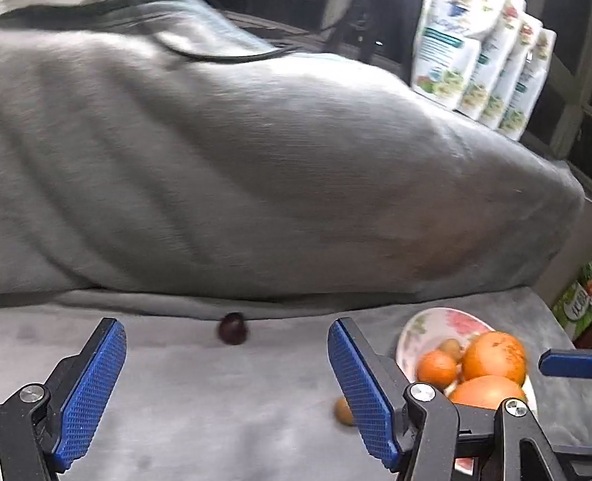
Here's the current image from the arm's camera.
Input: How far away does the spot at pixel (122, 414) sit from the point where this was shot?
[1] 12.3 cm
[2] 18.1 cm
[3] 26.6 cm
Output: [2]
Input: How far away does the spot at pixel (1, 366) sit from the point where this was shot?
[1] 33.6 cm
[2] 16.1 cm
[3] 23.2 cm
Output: [2]
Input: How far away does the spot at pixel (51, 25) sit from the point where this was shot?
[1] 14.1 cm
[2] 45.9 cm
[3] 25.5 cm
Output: [1]
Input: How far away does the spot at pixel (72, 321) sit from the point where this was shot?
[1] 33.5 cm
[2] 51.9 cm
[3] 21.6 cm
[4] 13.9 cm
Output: [3]
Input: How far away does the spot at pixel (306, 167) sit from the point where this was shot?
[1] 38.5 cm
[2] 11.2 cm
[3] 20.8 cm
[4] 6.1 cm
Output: [3]
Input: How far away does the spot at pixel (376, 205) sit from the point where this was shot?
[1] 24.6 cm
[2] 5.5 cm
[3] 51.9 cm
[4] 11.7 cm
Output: [1]
